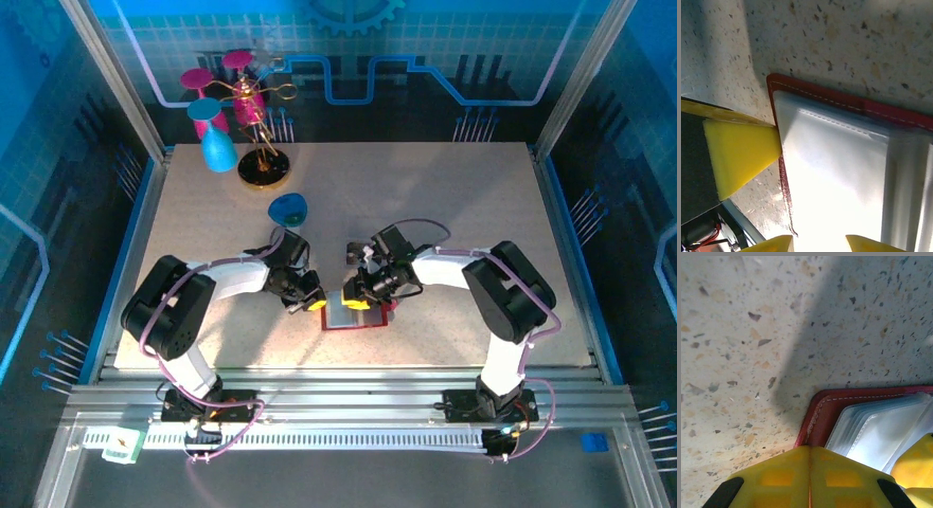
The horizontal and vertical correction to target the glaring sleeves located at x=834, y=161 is 1 cm to the right and 3 cm up.
